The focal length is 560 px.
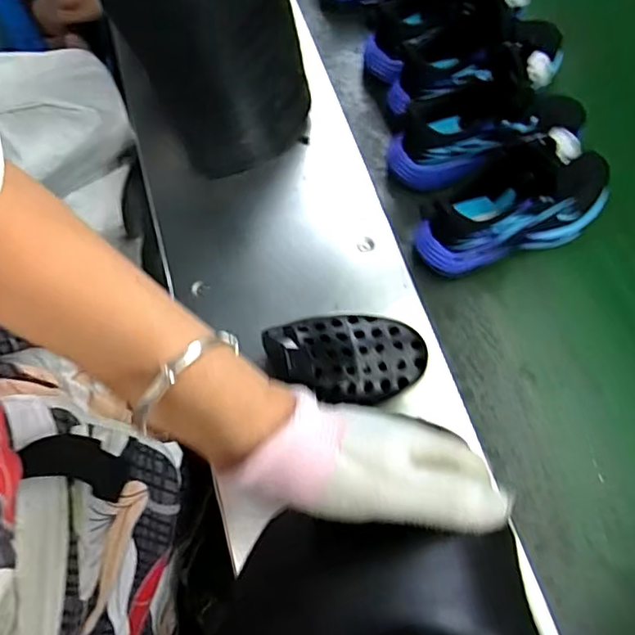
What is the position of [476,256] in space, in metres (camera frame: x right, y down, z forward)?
(0.161, -0.062, 0.564)

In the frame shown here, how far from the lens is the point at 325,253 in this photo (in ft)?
2.089

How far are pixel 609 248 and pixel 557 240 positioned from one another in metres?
0.059

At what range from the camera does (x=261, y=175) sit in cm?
62.7

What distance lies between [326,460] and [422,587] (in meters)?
0.061

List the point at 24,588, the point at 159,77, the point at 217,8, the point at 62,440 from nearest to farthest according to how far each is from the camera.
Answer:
the point at 24,588 < the point at 62,440 < the point at 217,8 < the point at 159,77

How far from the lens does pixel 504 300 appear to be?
590 mm

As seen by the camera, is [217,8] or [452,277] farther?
[452,277]

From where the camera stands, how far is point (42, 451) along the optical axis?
13.10 inches

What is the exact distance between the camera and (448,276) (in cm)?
58.5

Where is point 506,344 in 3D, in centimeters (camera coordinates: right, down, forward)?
(19.1, 2.7, 56.5)

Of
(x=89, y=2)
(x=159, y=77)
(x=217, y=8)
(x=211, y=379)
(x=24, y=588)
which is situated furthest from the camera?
(x=89, y=2)

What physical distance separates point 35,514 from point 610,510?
46.4cm

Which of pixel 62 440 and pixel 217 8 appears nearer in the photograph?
pixel 62 440

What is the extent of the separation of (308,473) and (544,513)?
0.348 metres

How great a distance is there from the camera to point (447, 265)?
0.565 meters

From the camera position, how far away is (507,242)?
0.563 metres

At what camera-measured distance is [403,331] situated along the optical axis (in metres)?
0.452

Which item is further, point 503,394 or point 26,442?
point 503,394

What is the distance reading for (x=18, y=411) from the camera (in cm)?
34.5

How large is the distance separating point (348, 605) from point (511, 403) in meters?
0.359

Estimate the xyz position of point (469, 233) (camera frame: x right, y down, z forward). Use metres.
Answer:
(0.147, -0.081, 0.541)

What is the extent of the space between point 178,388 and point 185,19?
1.129 feet
